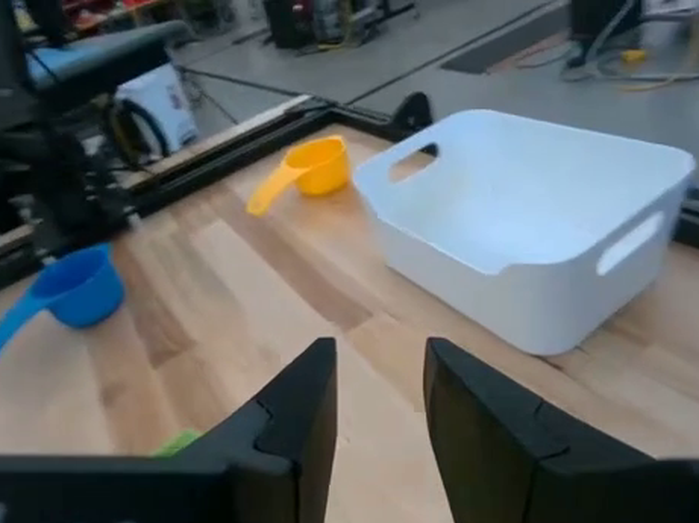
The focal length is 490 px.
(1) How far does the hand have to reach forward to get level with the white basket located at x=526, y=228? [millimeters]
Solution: 305 mm
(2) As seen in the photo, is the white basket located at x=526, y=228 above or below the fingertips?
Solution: Above
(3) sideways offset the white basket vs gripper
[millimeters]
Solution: Right: 148 mm
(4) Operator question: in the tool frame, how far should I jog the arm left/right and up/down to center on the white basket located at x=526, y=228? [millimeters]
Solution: Right: 148 mm, then down: 50 mm
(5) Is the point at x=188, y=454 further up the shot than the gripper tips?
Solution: No
